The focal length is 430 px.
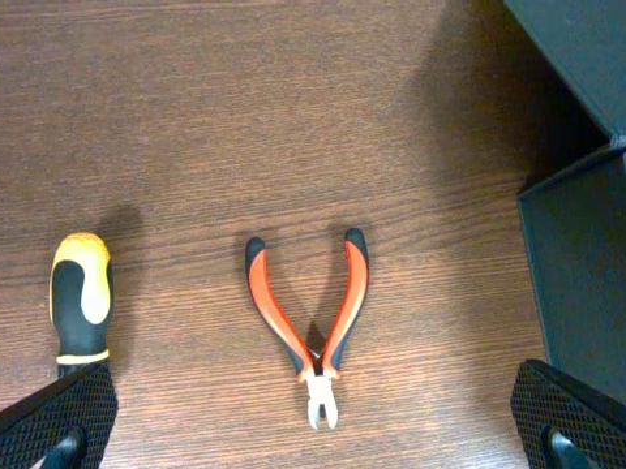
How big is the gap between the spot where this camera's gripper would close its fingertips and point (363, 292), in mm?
141

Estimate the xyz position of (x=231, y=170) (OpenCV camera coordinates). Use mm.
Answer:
(-49, -39, 254)

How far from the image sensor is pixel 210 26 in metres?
0.268

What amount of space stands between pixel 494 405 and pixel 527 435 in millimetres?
167

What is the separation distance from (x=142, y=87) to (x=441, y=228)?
201 millimetres

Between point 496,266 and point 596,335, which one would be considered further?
point 496,266

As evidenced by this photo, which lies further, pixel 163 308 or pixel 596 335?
pixel 163 308

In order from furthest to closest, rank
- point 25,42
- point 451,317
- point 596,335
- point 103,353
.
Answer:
point 25,42, point 451,317, point 103,353, point 596,335

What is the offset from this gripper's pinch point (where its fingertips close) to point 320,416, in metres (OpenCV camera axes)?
(0.004, 0.067, 0.138)

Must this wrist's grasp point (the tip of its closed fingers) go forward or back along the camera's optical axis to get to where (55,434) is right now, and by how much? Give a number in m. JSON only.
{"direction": "back", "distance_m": 0.020}

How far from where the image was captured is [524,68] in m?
0.269

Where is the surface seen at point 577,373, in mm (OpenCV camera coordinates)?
(137, 72, 217)

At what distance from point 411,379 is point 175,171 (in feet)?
0.600

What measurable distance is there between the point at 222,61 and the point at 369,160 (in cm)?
11.1

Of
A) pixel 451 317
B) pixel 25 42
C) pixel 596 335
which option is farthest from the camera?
pixel 25 42

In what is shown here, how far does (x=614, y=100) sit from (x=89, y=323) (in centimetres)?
27.0

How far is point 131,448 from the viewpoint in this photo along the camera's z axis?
229mm

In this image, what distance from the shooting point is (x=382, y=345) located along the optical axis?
9.45 inches

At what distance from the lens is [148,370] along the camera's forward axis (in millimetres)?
235

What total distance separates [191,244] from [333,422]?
5.00 inches

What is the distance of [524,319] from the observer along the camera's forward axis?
0.244 meters

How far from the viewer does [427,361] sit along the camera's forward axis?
0.786ft

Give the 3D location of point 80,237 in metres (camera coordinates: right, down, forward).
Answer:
(-0.120, 0.002, 0.219)

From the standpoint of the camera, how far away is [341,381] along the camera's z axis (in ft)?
0.777

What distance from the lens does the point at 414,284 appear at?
24.6cm

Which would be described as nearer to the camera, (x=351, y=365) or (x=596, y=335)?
(x=596, y=335)

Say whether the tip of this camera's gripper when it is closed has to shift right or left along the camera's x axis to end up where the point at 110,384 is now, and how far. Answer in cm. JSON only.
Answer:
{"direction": "left", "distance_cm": 4.6}
